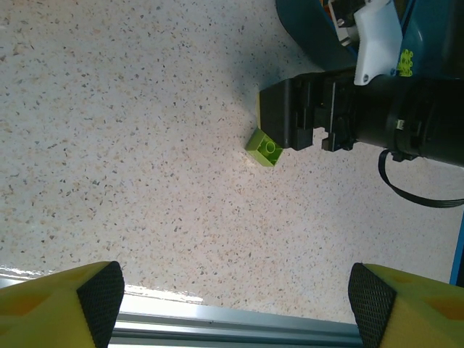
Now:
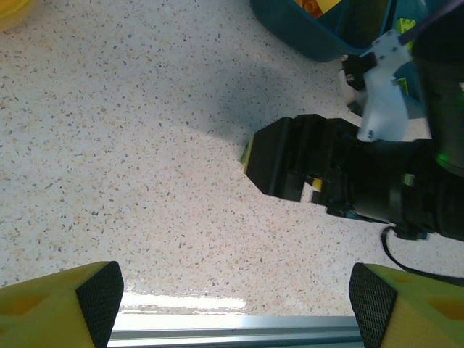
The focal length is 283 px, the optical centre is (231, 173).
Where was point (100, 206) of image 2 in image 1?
[102, 177]
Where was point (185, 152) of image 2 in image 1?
[194, 136]
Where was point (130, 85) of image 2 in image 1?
[151, 57]
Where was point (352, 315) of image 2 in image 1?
[326, 318]
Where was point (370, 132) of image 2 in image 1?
moved
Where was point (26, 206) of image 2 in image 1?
[24, 164]
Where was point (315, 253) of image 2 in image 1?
[299, 255]
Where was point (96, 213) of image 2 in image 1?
[97, 183]
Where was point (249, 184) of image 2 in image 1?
[250, 178]
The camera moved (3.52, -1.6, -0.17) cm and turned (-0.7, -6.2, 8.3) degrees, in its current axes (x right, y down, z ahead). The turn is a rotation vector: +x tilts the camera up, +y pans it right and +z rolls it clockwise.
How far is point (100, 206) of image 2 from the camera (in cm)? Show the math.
Match in image 1: (102, 177)
Lens distortion: small
Without the rotation = (102, 177) rotated by (0.7, 6.2, -8.3) degrees = (139, 189)
Disparity in x = 139 - 100 = 39 px
Pixels from centre = 139 - 231 = -92 px
Depth = (focal length * move right - pixels from centre * move ahead) / disparity = (283 * 3.52 - (-92) * (-0.17)) / 39 = (996.16 - 15.64) / 39 = 980.52 / 39 = 25.1 cm
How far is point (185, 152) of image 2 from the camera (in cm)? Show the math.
Match in image 1: (194, 136)
Lens distortion: small
Without the rotation = (194, 136) rotated by (0.7, 6.2, -8.3) degrees = (220, 136)
Disparity in x = 220 - 185 = 35 px
Pixels from centre = 220 - 231 = -11 px
Depth = (focal length * move right - pixels from centre * move ahead) / disparity = (283 * 3.52 - (-11) * (-0.17)) / 35 = (996.16 - 1.87) / 35 = 994.29 / 35 = 28.4 cm
